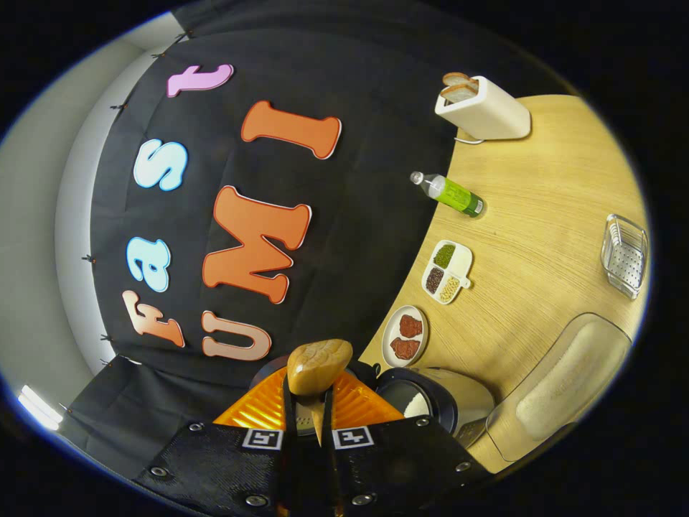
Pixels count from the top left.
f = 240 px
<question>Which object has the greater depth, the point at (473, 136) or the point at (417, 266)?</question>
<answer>the point at (417, 266)</answer>
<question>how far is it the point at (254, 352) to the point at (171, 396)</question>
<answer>68.1 centimeters</answer>
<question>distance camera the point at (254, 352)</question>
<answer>86.5 centimeters</answer>
